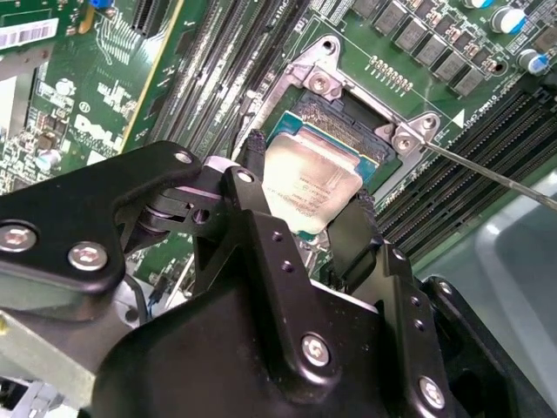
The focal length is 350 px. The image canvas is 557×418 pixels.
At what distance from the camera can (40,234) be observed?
0.060 meters

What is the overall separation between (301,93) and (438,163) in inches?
2.89

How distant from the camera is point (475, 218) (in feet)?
0.580

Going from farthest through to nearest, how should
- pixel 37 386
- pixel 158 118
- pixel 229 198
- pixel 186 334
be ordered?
1. pixel 37 386
2. pixel 158 118
3. pixel 229 198
4. pixel 186 334

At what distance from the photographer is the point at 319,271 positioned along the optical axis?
21.1 cm

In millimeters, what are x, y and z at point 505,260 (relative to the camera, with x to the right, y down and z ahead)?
(109, 26, 163)

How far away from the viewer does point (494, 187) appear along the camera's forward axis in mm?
166

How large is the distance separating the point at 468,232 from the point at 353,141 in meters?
0.083

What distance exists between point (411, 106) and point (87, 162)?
16.7cm

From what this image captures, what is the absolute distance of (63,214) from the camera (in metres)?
0.066

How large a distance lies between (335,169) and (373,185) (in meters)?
0.041

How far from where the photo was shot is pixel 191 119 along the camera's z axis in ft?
0.533

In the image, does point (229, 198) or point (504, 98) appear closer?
point (229, 198)

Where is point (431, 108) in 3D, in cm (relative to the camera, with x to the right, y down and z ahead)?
(6.7, -4.3, 15.0)

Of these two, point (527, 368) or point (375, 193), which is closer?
point (527, 368)

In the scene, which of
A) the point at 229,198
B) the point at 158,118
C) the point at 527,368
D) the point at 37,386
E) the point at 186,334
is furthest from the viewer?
the point at 37,386

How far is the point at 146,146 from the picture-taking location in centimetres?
10.0

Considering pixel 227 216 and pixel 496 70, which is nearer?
pixel 227 216

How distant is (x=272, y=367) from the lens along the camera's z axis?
0.200ft

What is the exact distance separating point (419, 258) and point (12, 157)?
0.236 metres

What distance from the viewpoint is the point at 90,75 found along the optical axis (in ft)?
0.521

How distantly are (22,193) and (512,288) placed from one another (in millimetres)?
180

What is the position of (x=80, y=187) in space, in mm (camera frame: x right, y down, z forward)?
(-43, -4, 75)
